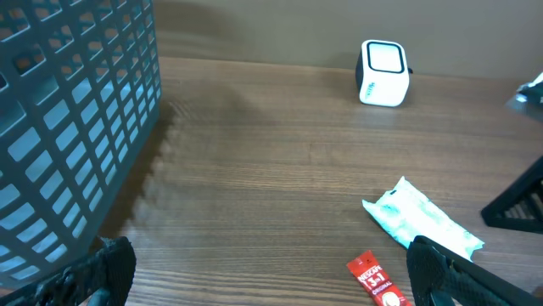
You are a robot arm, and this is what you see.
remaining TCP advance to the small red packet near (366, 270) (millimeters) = 146
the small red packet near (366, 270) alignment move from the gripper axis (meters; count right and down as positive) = (+0.106, +0.179)
